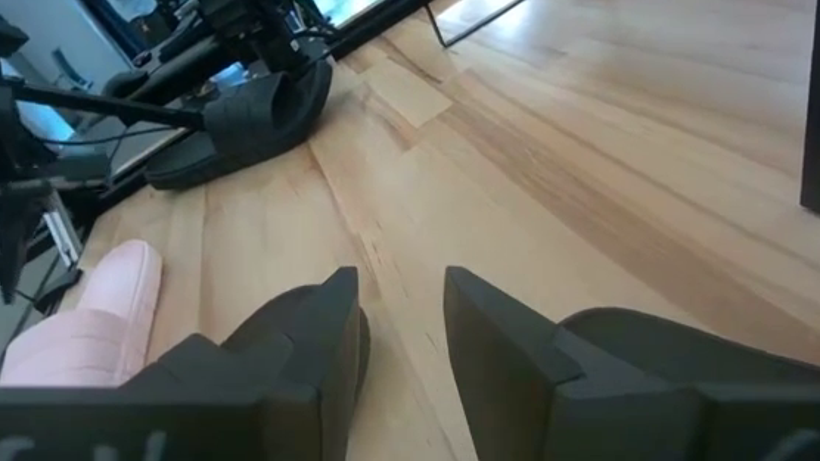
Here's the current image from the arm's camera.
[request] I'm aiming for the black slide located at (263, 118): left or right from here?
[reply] I'm going with left.
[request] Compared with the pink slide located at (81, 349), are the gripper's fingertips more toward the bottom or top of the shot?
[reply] The gripper's fingertips are nearer the top of the shot than the pink slide located at (81, 349).
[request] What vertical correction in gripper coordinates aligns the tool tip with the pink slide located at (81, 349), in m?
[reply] In gripper coordinates, the vertical correction needed to align with the pink slide located at (81, 349) is 0.173 metres down.
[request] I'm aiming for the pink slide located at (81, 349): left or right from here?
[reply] I'm going with left.
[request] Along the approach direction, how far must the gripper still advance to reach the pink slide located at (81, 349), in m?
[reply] The pink slide located at (81, 349) is 0.194 metres ahead.
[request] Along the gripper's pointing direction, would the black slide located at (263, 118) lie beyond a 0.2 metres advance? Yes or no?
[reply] Yes.
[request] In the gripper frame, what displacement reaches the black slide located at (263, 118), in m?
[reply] The TCP reaches the black slide located at (263, 118) after a tool-frame translation of 0.118 metres to the left, 0.043 metres down and 0.416 metres forward.
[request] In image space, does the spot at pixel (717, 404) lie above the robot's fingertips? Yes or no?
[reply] No.
